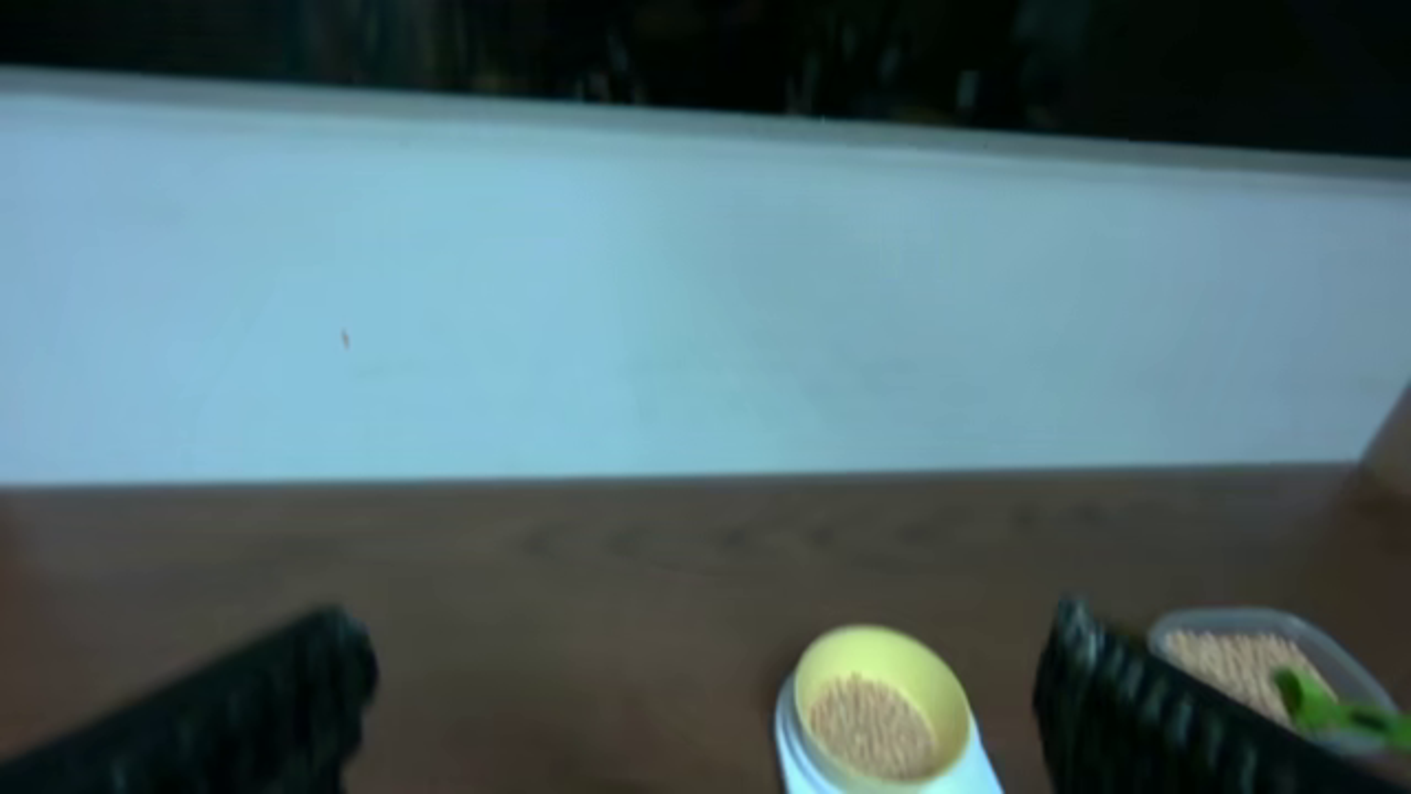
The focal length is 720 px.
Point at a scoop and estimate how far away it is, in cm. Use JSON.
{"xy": [1319, 715], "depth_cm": 53.0}
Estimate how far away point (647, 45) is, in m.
0.570
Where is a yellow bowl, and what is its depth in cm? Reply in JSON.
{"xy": [869, 651], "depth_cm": 52.8}
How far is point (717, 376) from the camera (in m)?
0.736
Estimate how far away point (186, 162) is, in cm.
56.1
